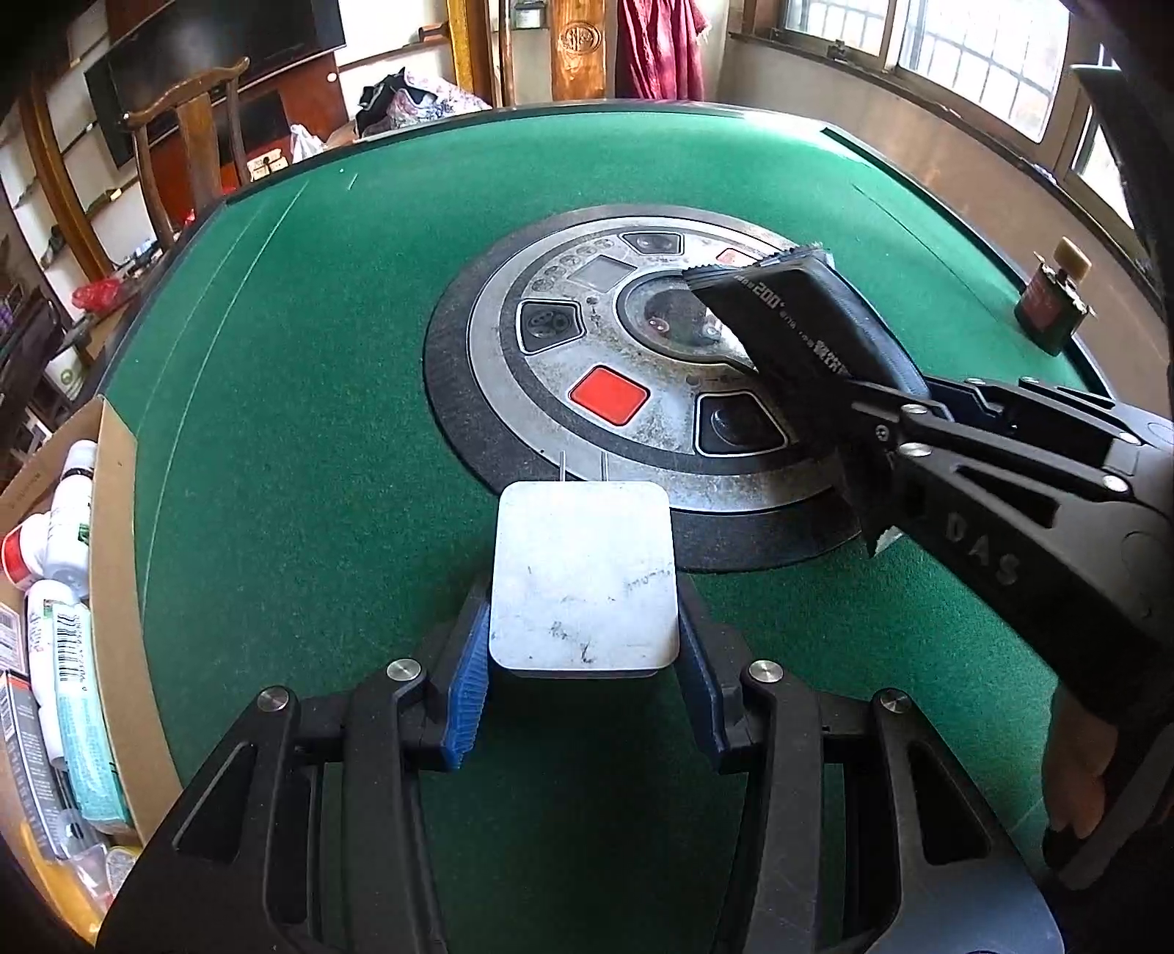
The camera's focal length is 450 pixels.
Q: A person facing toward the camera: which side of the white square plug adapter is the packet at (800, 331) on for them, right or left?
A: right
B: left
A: B: left
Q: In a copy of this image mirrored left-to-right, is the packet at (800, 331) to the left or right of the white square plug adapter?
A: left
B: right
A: A: left
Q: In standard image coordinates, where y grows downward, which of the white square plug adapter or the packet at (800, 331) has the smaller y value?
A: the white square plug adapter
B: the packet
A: B: the packet
